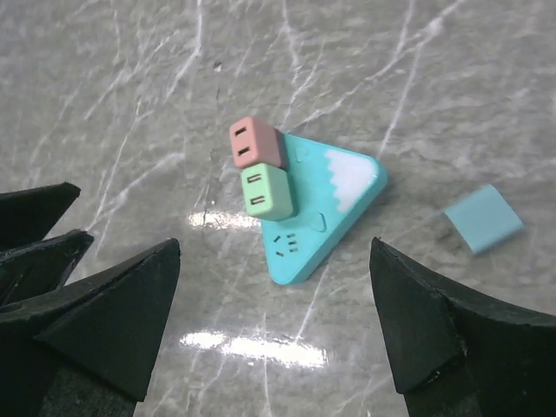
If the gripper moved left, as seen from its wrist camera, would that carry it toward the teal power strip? no
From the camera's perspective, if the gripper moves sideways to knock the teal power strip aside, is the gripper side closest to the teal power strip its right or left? right
